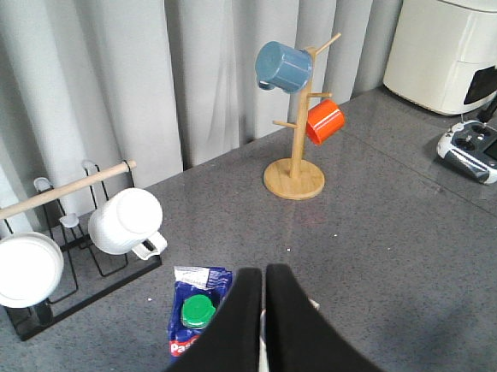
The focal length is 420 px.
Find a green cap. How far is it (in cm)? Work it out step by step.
Pixel: (198, 310)
Edge pixels: (198, 294), (198, 327)
Apparent size = 327 - 294 = 33 px
True size ≈ 3.4 cm
Distance from the camera = focal length × true size / apparent size = 420 × 3.4 / 33 = 43.3 cm
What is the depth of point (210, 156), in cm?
94.4
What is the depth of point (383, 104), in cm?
116.1
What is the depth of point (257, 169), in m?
0.924
